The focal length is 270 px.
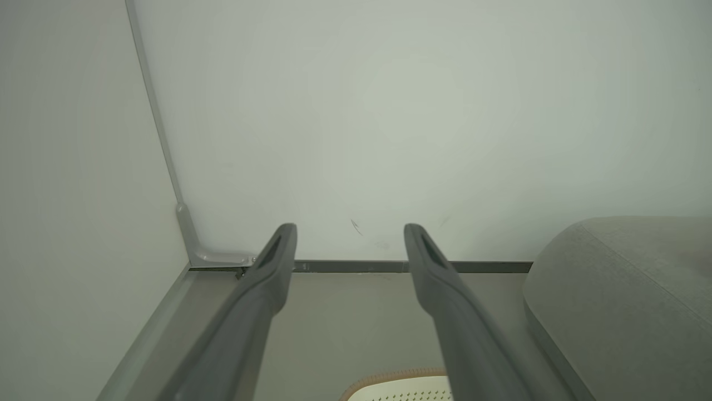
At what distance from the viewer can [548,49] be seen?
0.603m

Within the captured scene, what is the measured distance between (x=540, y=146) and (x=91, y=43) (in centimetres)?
102.8

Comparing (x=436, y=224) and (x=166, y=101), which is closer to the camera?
(x=166, y=101)

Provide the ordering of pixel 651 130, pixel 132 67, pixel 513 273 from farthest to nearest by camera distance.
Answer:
pixel 513 273 → pixel 651 130 → pixel 132 67

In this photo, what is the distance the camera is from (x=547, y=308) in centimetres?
58.3

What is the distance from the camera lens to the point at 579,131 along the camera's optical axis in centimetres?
69.3

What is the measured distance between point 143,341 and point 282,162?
0.549 metres

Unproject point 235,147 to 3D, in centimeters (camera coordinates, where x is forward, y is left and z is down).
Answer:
(71.1, 31.9, -17.5)

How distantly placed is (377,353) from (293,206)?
45.4cm

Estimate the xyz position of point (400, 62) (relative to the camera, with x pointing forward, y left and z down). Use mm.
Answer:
(620, -104, -351)

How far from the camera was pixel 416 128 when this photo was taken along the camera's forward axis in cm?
69.3

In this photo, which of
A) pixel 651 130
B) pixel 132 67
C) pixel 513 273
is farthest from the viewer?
pixel 513 273

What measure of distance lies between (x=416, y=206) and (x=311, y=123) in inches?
14.91

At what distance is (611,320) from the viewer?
43.9 centimetres

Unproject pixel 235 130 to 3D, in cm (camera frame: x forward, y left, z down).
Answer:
(69.1, 30.9, -21.3)

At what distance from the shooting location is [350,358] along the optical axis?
641 mm

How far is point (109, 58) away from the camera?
20.11 inches

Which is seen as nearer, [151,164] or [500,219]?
[151,164]

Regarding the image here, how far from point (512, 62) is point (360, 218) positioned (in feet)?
1.799

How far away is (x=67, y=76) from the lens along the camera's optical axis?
1.383 feet

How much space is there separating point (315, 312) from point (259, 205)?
34.6 cm

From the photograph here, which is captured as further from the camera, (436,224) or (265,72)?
(436,224)

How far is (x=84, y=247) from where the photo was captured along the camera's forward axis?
0.458 m
